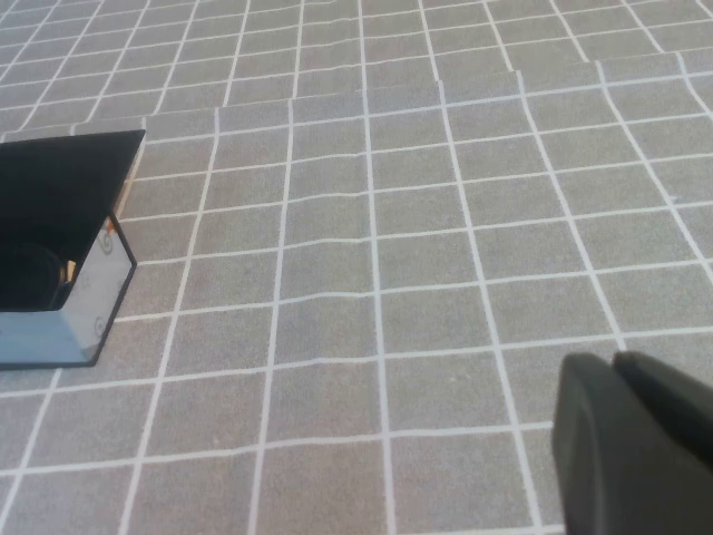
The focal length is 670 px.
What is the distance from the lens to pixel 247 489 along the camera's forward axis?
25.0cm

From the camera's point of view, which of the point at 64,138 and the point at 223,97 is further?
the point at 223,97

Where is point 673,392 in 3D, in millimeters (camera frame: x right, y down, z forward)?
(47, 17, 98)

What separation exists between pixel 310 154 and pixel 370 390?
0.18 m

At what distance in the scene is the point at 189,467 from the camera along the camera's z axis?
260 mm

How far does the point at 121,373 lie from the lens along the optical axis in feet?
0.98

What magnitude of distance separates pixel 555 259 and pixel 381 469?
0.14 meters

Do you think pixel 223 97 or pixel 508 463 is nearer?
pixel 508 463

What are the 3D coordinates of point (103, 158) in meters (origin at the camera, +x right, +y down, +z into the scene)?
(-0.126, -0.060, 0.347)

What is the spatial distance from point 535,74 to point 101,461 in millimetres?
352

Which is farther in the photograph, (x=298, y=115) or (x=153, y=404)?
(x=298, y=115)

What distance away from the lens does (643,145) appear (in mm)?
375

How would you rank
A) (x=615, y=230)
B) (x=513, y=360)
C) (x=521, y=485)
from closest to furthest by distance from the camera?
(x=521, y=485), (x=513, y=360), (x=615, y=230)

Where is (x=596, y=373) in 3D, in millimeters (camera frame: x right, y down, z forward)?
(39, 15, 104)

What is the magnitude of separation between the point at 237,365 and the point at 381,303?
0.07m

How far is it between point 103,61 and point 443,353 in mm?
403

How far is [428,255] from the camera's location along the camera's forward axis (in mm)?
330

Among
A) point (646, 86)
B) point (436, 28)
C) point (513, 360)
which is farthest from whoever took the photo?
point (436, 28)

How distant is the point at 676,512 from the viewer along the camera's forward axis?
0.226 feet

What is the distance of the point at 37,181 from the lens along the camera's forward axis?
34.2cm

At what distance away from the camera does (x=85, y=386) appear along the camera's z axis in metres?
0.29

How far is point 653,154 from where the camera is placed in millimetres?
369
